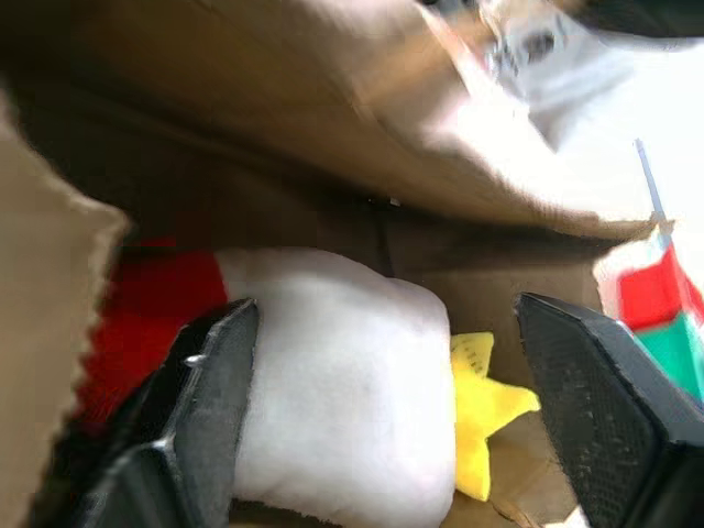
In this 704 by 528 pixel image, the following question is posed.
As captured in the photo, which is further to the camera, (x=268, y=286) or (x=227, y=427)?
(x=268, y=286)

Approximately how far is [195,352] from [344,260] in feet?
0.20

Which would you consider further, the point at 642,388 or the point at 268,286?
the point at 268,286

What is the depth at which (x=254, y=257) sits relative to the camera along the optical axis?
11.3 centimetres

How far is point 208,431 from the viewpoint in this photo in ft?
0.22

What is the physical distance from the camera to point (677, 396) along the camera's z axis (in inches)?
2.32

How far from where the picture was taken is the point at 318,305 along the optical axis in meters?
0.11

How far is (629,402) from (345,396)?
0.06m

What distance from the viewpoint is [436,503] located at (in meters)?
0.11

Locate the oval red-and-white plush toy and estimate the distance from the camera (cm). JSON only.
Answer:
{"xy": [331, 375], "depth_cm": 10.3}

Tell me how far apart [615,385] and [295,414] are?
62 mm

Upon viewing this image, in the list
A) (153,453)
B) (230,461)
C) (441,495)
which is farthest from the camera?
(441,495)

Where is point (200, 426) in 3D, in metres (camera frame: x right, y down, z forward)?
(-0.022, 0.025, 0.065)

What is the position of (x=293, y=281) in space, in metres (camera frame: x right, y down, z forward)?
(-0.013, 0.004, 0.110)

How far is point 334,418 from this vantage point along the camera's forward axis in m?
0.10

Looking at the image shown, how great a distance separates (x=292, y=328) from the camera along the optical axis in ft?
0.34

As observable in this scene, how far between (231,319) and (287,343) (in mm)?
23

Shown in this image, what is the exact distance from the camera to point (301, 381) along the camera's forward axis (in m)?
0.10
